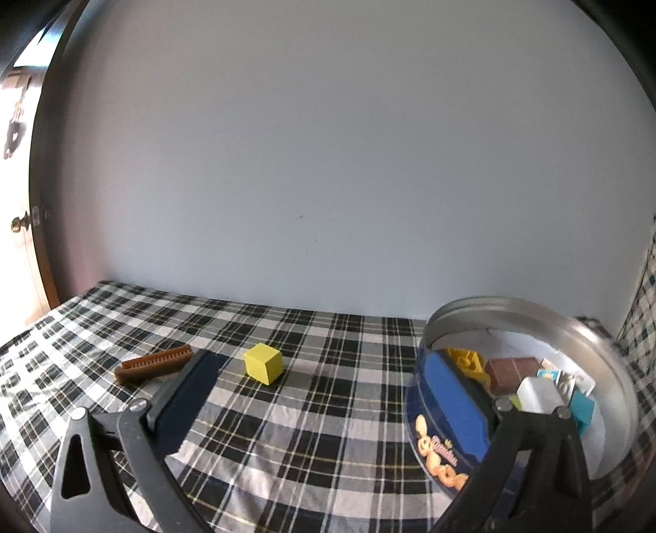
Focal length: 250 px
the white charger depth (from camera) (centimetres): white charger not found
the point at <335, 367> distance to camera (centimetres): 25.5
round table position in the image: not in frame
